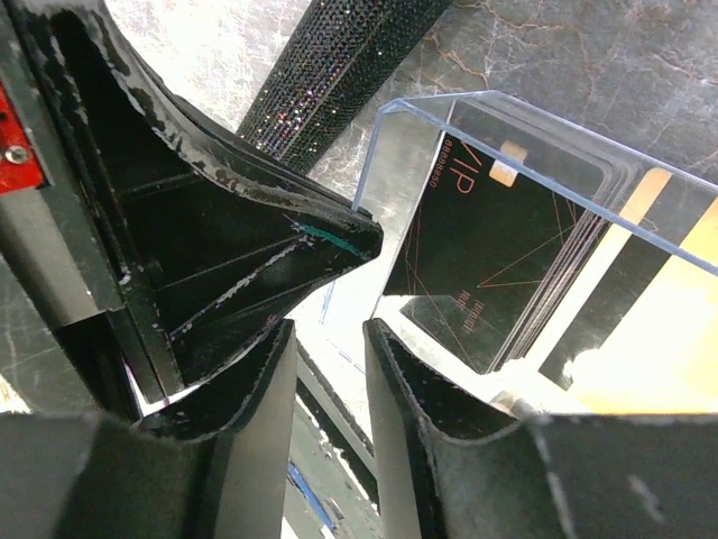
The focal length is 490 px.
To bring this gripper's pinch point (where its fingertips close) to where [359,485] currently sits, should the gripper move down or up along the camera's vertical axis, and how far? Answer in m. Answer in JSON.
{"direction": "down", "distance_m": 0.121}

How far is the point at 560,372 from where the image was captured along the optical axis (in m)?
0.191

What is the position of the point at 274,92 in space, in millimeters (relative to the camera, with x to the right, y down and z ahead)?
(-35, -72, 195)

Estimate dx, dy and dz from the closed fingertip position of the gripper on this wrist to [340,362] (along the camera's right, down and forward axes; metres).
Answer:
(-0.003, 0.037, 0.135)

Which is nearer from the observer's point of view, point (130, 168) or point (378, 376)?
point (130, 168)

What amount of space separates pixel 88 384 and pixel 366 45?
13.2 centimetres

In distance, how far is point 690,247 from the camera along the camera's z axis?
0.151 metres

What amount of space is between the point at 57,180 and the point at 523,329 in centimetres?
15.2

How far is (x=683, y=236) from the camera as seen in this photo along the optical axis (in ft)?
0.494

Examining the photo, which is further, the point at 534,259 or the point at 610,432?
the point at 534,259

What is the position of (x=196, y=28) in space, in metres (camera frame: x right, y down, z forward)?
(-0.094, -0.139, 0.275)

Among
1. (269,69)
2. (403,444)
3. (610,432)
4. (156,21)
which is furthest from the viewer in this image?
(156,21)

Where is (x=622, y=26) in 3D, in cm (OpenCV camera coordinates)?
(7.9, -7.3, 14.8)

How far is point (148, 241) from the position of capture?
10.2 cm

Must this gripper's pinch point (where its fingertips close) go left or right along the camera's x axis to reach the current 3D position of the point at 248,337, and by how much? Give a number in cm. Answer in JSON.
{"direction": "left", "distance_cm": 2.4}

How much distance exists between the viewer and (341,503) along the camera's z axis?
329 millimetres

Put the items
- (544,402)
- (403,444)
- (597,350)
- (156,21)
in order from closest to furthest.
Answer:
(403,444) → (597,350) → (544,402) → (156,21)

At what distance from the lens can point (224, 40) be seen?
0.263m

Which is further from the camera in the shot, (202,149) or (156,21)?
(156,21)

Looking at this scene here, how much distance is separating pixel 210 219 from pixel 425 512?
0.254 feet

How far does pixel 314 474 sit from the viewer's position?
1.115ft

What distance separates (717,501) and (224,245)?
10.4 centimetres

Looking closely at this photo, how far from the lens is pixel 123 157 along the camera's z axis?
0.270 ft

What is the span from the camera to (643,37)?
14.6cm

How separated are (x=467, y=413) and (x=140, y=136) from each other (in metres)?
0.071

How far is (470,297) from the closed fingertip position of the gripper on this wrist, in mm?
57

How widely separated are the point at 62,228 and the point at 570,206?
13.1 cm
